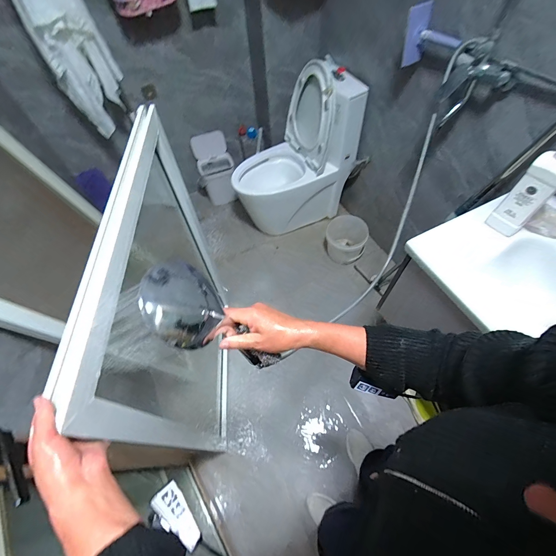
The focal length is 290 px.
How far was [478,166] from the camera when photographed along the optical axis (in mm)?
1003

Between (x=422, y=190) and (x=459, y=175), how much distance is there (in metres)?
0.145

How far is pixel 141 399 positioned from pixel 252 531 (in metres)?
0.664

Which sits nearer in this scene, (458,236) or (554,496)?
(554,496)

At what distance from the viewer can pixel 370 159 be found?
1.547 metres

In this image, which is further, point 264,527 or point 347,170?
point 347,170

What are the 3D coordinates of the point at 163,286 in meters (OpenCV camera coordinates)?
(-0.180, 0.014, 0.454)

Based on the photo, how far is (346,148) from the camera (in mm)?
1526

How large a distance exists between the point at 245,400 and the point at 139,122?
1.153m

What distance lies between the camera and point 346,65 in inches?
53.74

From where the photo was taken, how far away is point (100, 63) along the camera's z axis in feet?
3.981

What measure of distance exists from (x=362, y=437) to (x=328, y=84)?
1.550 meters

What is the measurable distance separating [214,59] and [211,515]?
6.694ft

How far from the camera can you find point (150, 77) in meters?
1.501

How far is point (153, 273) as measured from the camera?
0.452 meters

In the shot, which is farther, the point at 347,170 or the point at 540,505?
the point at 347,170

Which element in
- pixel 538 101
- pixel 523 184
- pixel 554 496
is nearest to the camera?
pixel 554 496

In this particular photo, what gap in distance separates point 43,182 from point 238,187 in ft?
2.838

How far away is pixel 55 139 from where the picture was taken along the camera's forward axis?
1.523m

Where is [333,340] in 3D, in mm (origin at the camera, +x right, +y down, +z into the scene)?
(77, 87, 401)

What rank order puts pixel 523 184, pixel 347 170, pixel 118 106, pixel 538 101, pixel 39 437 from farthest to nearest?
pixel 347 170
pixel 118 106
pixel 538 101
pixel 523 184
pixel 39 437

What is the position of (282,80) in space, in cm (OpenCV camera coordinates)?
(2.6, -111.5, 162.9)

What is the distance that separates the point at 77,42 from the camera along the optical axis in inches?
44.54
